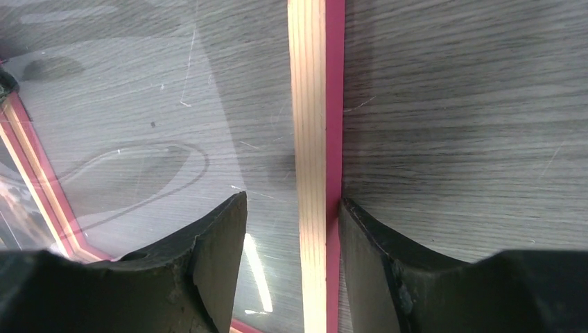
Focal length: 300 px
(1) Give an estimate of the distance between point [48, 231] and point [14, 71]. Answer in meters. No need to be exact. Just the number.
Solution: 0.23
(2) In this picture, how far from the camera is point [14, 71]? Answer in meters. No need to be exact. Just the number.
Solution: 0.26
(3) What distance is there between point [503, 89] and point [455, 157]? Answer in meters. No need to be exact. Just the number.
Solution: 0.03
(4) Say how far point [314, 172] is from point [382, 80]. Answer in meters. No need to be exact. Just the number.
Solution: 0.05
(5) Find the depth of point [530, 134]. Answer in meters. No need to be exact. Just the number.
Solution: 0.10
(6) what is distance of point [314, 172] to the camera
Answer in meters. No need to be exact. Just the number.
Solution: 0.13
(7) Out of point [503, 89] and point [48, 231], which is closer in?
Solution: point [503, 89]
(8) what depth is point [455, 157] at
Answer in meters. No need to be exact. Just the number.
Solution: 0.12
